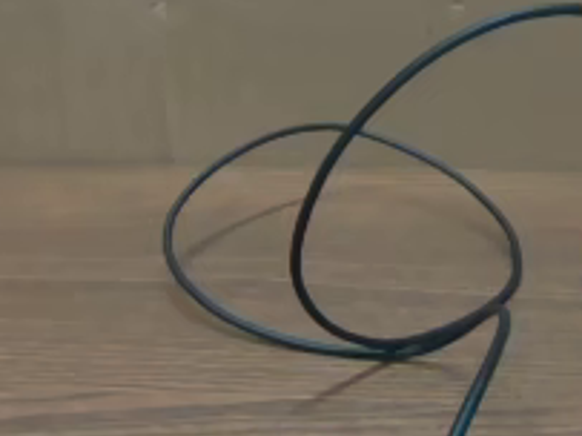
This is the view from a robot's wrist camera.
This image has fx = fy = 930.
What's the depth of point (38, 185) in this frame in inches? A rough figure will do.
25 inches
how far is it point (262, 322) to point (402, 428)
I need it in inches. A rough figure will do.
4 inches
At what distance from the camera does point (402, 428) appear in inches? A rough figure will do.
15 inches
